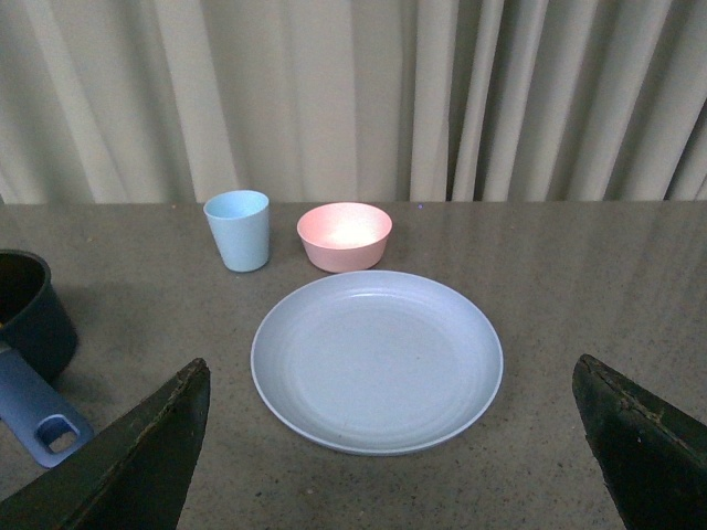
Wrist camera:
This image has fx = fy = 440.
What's the remaining forward stroke to the plate at (379,363)? Tell me briefly.

Around 9.4 in to go.

What's the remaining forward stroke to the light blue cup at (251,223)? Tell me briefly.

Around 15.7 in to go.

Which way must you shift to be aligned with the light blue cup at (251,223): left or right? Answer in a sentence.

It's left for the light blue cup at (251,223).

